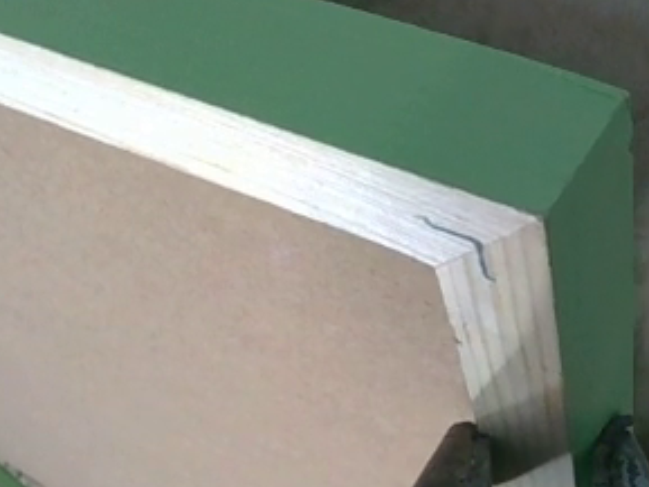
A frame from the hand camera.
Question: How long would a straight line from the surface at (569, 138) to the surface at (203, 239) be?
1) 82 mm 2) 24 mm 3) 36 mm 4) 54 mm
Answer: 1

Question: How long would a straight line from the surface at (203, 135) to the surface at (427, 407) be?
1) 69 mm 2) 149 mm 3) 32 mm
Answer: 1

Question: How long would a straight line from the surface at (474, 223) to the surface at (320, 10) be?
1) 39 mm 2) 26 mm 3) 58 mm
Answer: 1

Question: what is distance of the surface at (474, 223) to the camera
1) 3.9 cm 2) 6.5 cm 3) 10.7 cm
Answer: 3

